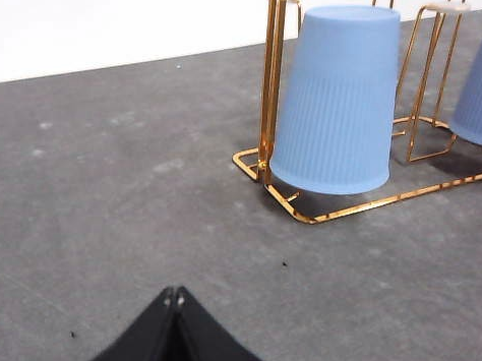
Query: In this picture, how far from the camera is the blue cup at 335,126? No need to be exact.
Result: ~29 centimeters
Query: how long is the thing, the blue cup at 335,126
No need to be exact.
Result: ~12 centimeters
